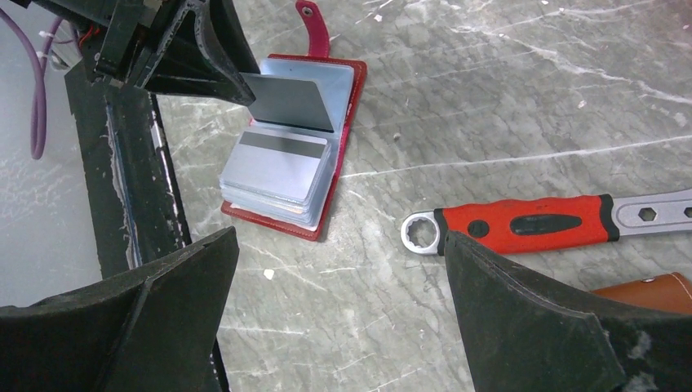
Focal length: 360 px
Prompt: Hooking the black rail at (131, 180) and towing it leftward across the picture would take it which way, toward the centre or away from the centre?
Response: away from the centre

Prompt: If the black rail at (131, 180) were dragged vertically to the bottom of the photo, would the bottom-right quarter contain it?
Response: no

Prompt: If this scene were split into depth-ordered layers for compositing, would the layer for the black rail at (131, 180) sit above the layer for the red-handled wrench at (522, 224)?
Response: no

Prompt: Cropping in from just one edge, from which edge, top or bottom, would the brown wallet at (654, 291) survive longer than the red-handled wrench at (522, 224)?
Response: top

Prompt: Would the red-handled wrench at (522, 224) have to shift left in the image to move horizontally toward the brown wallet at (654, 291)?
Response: no

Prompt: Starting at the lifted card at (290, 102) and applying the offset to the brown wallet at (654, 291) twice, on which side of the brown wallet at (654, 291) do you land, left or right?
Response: right

